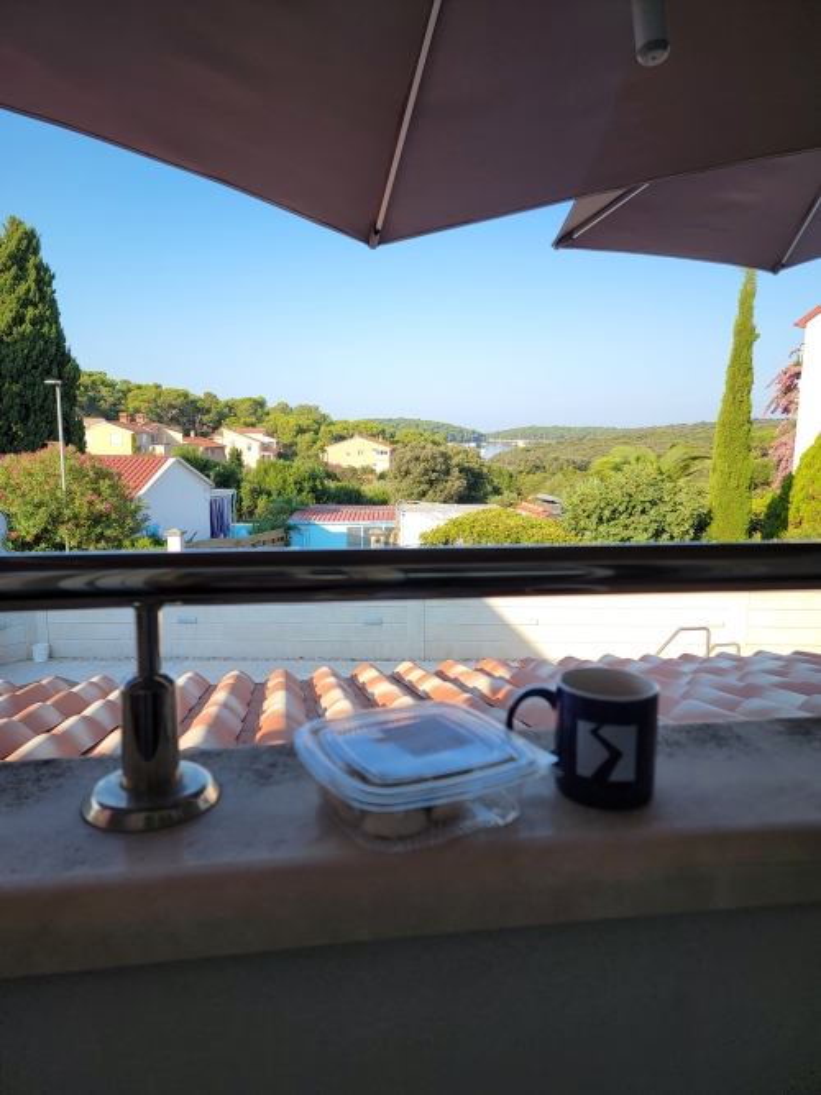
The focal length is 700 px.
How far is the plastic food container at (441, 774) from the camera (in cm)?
57.9
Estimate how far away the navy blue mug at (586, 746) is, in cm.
59.4
